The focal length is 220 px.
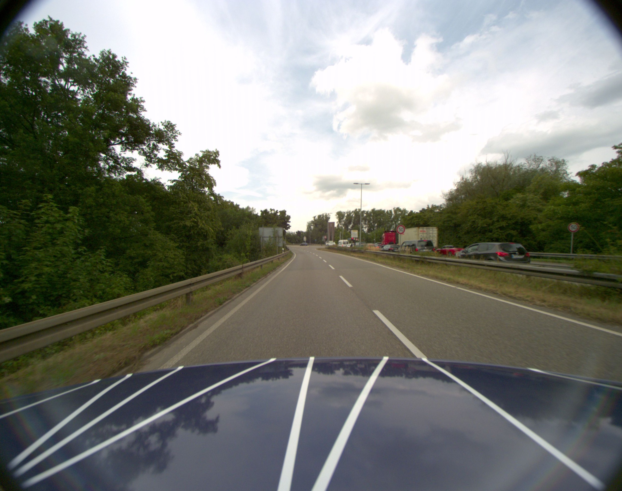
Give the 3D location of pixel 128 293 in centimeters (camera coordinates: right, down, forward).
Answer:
(-925, 230, 1102)

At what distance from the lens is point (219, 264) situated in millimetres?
18296

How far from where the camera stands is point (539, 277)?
6381 mm

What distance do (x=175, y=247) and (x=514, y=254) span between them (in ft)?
71.2

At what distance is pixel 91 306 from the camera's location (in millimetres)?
7422

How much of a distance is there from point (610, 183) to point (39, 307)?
36.4 m

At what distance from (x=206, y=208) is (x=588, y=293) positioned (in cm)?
2360

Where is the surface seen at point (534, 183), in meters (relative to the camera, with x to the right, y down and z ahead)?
(34.19, -9.94, 33.65)

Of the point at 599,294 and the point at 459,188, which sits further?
the point at 459,188

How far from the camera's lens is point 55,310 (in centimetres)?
700

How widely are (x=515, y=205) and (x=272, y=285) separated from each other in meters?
39.7

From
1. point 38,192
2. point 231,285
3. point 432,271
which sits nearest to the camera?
point 231,285

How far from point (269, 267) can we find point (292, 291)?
7303 mm

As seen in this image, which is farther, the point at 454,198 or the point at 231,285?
the point at 454,198

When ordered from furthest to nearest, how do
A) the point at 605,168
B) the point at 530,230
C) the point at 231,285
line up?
the point at 530,230, the point at 605,168, the point at 231,285

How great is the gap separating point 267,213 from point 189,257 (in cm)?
2665

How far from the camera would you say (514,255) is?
36.2ft

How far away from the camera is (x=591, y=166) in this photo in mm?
18991

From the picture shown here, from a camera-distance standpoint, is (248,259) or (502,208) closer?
(248,259)

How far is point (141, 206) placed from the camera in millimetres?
14957

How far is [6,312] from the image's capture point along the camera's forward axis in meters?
6.42

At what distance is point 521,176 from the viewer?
40740 millimetres

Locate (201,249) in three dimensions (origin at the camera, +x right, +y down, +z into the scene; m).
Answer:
(-10.00, 0.18, 19.77)
